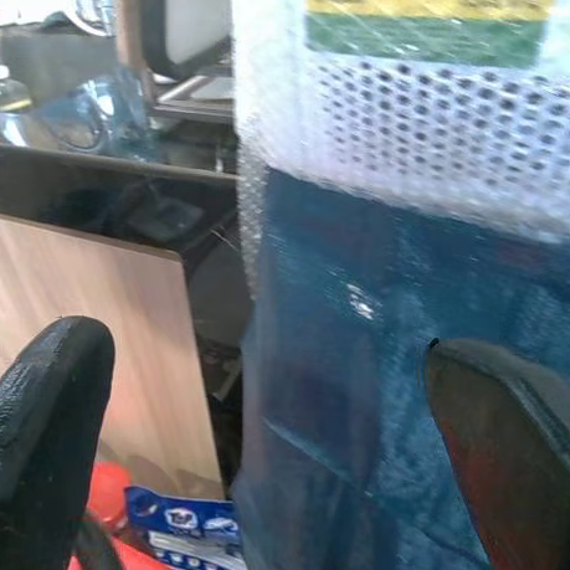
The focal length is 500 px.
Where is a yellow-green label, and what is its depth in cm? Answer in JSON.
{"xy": [457, 31], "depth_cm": 16.4}
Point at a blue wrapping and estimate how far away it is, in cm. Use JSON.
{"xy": [352, 508], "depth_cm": 35.5}
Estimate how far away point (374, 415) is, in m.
0.305
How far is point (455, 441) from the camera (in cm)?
9.0
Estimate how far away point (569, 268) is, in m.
0.201
